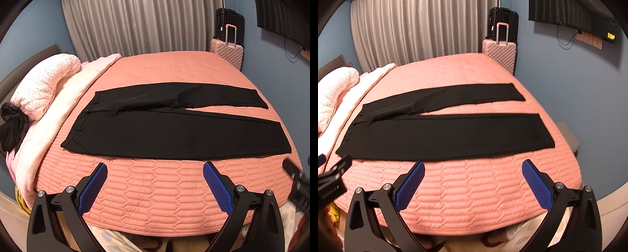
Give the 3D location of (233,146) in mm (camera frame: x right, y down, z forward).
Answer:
(217, 44, 282)

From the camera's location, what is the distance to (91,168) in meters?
0.299

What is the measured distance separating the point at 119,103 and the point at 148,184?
315 millimetres

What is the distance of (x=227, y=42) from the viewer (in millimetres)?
883

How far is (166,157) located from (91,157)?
22.5 centimetres

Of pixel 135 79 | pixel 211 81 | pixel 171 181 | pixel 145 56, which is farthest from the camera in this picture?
pixel 145 56

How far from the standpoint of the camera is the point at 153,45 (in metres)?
1.267

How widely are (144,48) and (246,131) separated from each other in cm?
151.5

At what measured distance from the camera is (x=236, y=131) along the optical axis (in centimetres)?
31.0

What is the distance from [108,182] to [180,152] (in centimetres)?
20.0

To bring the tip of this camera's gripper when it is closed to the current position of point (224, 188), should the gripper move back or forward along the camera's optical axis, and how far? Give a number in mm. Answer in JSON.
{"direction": "back", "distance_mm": 62}

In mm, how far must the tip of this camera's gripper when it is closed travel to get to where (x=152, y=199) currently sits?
159

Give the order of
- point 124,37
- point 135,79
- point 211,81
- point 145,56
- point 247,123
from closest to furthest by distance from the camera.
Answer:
point 247,123 → point 211,81 → point 135,79 → point 145,56 → point 124,37

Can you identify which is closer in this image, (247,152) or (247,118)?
(247,152)

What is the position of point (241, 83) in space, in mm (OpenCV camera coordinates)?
(479, -265, 510)

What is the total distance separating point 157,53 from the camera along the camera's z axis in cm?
101.5

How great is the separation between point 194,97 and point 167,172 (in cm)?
30.6

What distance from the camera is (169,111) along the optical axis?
39.5 cm

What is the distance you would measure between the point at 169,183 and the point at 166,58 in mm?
948

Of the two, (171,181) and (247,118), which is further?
(247,118)

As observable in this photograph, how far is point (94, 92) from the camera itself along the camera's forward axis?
60.4 centimetres

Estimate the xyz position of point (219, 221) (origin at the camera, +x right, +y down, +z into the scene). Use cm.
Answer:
(13.9, 19.7, 17.5)

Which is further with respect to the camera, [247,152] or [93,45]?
[93,45]

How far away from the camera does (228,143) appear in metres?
0.290

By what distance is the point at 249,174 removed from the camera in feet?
0.741

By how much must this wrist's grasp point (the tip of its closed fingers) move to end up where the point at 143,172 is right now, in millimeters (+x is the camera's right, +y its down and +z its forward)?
(-30, 67, 151)

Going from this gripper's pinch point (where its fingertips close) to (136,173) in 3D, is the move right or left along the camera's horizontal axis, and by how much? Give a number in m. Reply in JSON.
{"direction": "left", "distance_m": 0.048}
